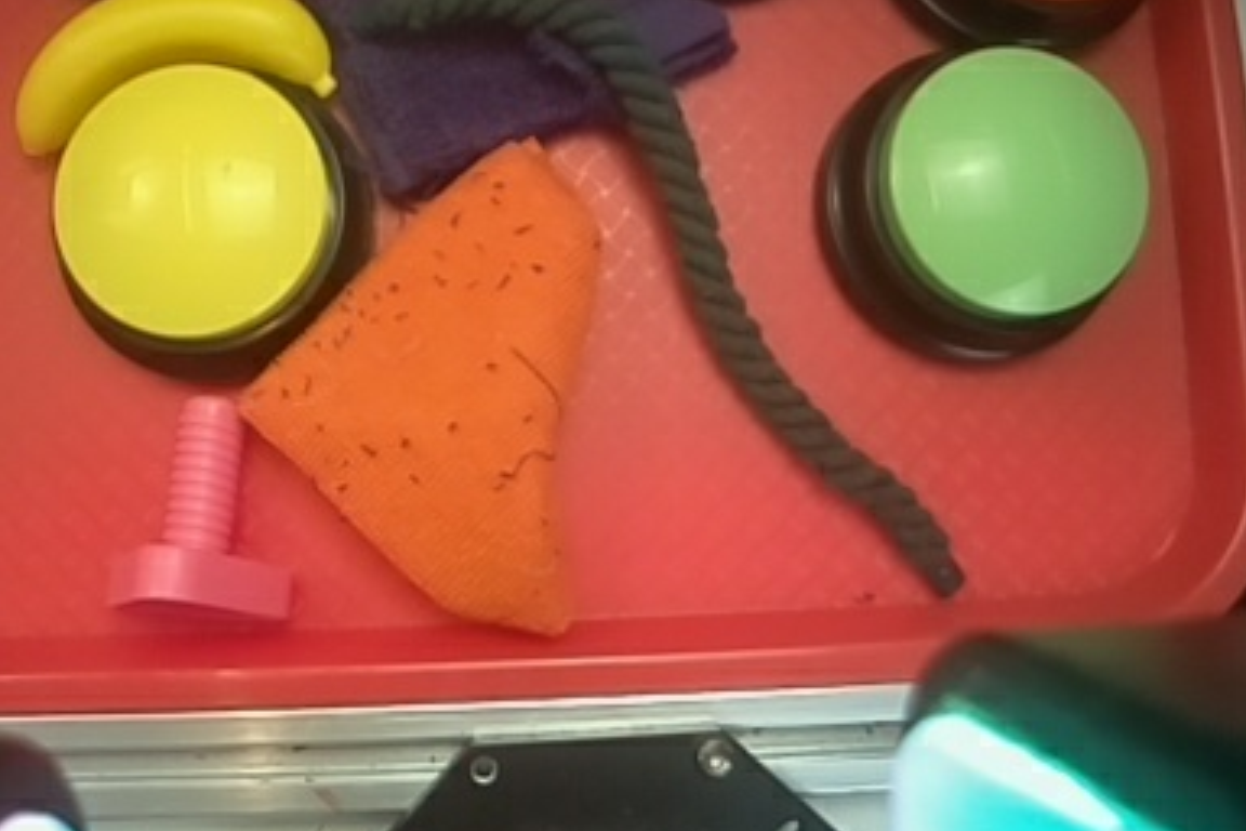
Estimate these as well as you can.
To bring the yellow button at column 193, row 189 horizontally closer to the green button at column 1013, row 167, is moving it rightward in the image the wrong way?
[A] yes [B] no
B
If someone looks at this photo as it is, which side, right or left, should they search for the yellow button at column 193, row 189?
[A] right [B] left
B
